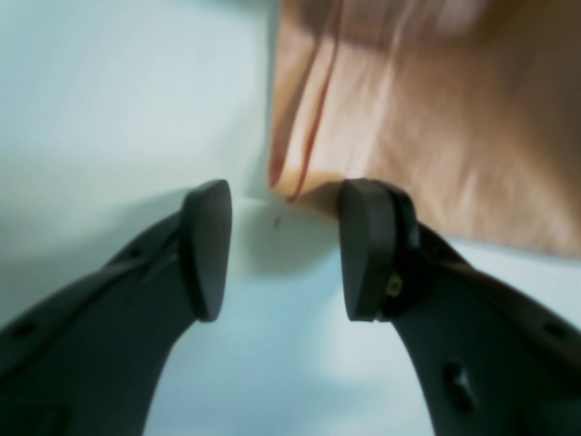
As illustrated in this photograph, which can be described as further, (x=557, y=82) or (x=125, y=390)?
(x=557, y=82)

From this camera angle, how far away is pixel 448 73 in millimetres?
129

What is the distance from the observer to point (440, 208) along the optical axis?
12.6 centimetres

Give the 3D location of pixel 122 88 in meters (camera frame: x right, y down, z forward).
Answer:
(-0.071, -0.055, 0.140)

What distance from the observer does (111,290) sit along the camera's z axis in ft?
0.217

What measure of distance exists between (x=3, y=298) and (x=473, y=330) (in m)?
0.184

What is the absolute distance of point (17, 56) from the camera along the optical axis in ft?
0.477

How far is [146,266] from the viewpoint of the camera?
0.253 ft

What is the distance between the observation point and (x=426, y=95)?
0.130 m

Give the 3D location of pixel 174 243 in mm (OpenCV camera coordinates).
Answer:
(-31, 7, 88)

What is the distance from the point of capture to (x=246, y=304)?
0.135 meters

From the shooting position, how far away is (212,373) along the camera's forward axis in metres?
0.136

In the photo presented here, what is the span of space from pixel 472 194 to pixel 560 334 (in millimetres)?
82

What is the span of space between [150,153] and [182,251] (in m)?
0.070

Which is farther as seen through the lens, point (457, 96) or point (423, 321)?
point (457, 96)

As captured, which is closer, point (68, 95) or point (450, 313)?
point (450, 313)

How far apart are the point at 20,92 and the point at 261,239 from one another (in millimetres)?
125

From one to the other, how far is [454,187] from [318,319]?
0.242 ft

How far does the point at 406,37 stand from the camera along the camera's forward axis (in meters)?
0.127

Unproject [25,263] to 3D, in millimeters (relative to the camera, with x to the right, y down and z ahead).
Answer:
(-117, 20, 145)

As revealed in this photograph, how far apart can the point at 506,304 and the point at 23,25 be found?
20.5cm
